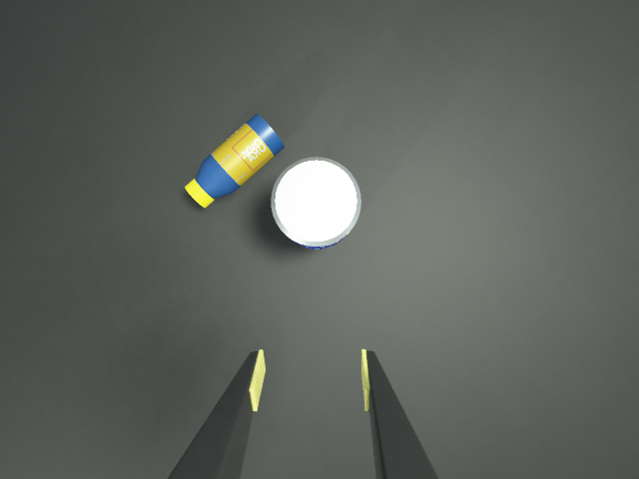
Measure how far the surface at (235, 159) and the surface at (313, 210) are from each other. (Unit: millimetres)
120 mm
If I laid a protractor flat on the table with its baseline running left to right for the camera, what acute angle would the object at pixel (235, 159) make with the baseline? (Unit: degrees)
42°
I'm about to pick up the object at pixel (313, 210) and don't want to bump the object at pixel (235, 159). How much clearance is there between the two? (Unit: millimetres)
40 mm
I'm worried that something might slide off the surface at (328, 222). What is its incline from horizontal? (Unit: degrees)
0°
